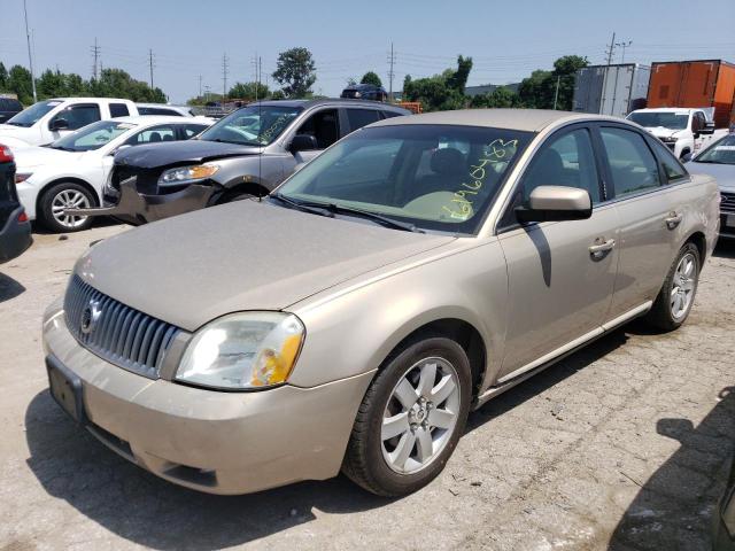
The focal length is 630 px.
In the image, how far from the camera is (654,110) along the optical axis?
17328mm

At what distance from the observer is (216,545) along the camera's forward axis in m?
2.50

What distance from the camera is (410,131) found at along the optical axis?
154 inches

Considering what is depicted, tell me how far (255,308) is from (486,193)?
144 centimetres

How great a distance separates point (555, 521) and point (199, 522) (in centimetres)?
151

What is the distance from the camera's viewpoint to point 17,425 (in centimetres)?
336

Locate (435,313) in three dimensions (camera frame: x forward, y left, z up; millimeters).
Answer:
(2686, -290, -163)

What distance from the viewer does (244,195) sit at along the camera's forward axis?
661 cm

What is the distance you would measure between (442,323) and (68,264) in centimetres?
519

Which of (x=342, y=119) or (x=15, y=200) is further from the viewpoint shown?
(x=342, y=119)

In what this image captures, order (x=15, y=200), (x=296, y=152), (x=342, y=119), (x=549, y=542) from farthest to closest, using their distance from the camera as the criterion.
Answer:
(x=342, y=119) → (x=296, y=152) → (x=15, y=200) → (x=549, y=542)

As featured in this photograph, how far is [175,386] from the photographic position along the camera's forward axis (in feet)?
7.55

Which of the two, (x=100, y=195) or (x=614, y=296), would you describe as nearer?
(x=614, y=296)

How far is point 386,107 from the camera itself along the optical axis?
810cm

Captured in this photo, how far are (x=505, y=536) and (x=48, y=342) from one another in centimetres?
218

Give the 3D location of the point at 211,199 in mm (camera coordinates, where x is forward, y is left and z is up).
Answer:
(6371, 1565, 768)

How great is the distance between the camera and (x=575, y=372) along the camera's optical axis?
4273 mm

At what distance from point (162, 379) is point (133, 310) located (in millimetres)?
376

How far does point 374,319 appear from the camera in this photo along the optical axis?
248cm

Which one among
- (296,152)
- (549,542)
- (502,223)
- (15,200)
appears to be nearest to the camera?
(549,542)

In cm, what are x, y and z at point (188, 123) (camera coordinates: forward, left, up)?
(974, 275, 234)

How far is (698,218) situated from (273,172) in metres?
4.06

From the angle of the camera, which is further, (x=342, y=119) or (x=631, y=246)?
(x=342, y=119)
